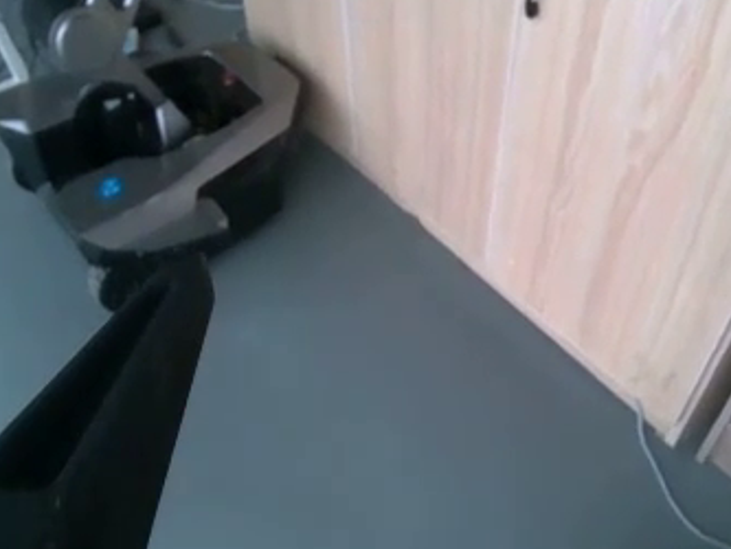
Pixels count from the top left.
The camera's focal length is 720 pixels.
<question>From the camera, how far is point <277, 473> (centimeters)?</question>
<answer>111.9</answer>
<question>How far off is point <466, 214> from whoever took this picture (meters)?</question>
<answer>1.248</answer>
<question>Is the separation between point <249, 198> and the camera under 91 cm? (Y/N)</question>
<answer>N.</answer>
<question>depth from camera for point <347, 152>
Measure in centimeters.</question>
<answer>148.7</answer>
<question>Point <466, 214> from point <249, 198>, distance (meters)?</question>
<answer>0.409</answer>
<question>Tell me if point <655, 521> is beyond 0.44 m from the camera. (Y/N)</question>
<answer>Y.</answer>
